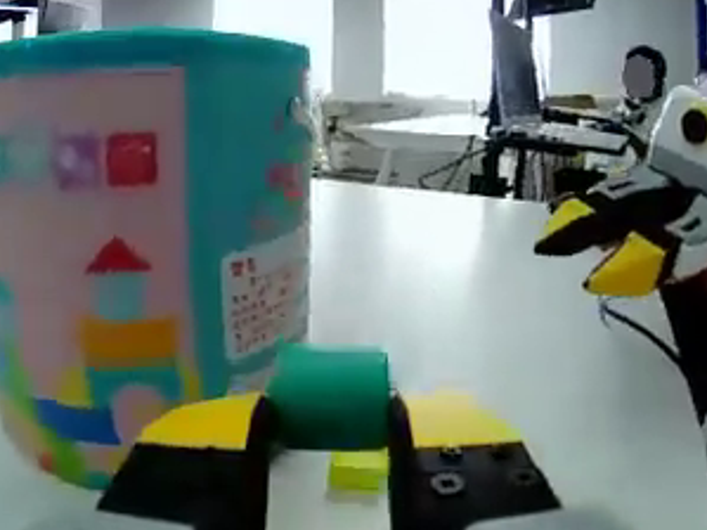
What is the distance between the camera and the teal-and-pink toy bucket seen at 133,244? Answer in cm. 17 cm
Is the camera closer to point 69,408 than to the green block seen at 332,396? no
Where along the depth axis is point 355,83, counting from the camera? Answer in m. 4.87 m
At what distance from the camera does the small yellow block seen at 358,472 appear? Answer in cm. 23 cm
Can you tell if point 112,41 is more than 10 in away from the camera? no
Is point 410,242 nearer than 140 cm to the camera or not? yes
